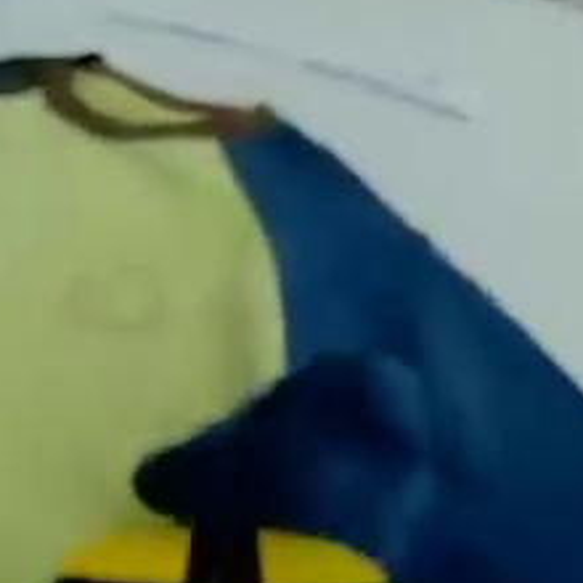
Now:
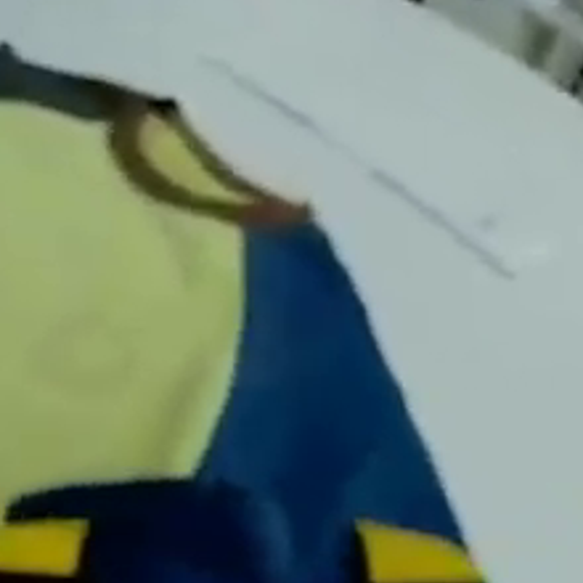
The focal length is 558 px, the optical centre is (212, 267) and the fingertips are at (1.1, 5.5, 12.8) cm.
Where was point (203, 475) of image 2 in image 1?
[297, 363]
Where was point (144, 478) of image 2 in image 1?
[237, 396]
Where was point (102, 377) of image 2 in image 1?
[139, 322]
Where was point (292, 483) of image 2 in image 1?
[377, 347]
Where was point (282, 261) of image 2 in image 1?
[265, 156]
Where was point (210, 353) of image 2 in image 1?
[241, 262]
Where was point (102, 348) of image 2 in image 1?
[127, 296]
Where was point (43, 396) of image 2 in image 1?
[90, 359]
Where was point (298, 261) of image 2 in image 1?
[279, 152]
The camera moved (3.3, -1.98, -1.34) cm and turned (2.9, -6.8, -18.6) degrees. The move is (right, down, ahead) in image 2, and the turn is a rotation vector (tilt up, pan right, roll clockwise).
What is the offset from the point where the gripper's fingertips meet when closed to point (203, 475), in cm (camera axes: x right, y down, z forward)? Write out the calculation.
Same point in image 1: (297, 363)
Lens distortion: small
Corrected for the turn = (297, 363) rotated by (-2.9, 6.8, 18.6) degrees = (325, 428)
Disparity in x = 325 - 203 = 122 px
Pixels from centre = 325 - 212 = 113 px
Depth = (focal length * move right - pixels from centre * move ahead) / disparity = (558 * 3.3 - 113 * (-1.34)) / 122 = (1841.4 - (-151.42)) / 122 = 1992.82 / 122 = 16.3 cm
Right of the camera ~ -0.3 cm
Down from the camera ~ 6.4 cm
Offset = (right, down, depth) - fingertips = (-0.3, 6.4, 16.3) - (1.1, 5.5, 12.8) = (-1.4, 0.9, 3.5) cm
Between the fingers? no
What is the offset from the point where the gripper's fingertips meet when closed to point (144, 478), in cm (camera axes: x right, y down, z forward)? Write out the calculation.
Same point in image 1: (237, 396)
Lens distortion: noticeable, but triangulation still works here
Corrected for the turn = (237, 396) rotated by (-2.9, 6.8, 18.6) degrees = (255, 439)
Disparity in x = 255 - 144 = 111 px
Pixels from centre = 255 - 212 = 43 px
Depth = (focal length * move right - pixels from centre * move ahead) / disparity = (558 * 3.3 - 43 * (-1.34)) / 111 = (1841.4 - (-57.62)) / 111 = 1899.02 / 111 = 17.1 cm
Right of the camera ~ -2.2 cm
Down from the camera ~ 6.8 cm
Offset = (right, down, depth) - fingertips = (-2.2, 6.8, 17.1) - (1.1, 5.5, 12.8) = (-3.3, 1.3, 4.3) cm
Between the fingers? no
